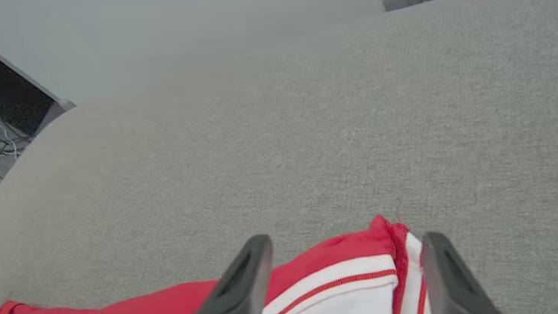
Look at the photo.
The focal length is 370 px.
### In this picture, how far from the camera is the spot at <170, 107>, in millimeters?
Roughly 465 millimeters.

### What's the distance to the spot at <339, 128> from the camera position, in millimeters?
The depth is 290 millimeters.

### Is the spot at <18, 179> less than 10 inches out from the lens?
No.

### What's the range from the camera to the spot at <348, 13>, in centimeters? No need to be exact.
Roughly 66 centimeters.

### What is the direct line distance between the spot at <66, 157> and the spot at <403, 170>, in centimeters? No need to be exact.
Looks like 48 centimeters.

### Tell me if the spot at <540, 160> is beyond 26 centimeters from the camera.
No.

